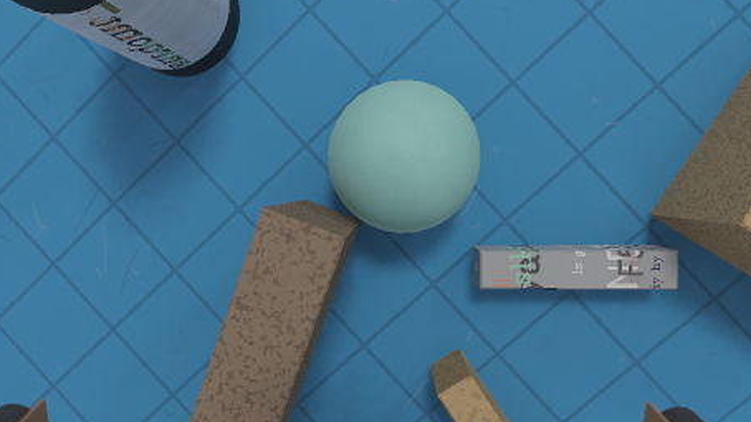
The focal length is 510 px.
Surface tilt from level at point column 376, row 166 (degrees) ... 22
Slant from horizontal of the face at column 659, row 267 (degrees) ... 0
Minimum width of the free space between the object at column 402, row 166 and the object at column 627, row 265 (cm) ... 2.0
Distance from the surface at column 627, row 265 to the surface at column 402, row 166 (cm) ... 10.2
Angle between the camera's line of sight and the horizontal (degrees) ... 87
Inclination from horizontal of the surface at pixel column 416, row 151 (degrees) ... 8
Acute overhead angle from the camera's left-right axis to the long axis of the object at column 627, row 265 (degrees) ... 1
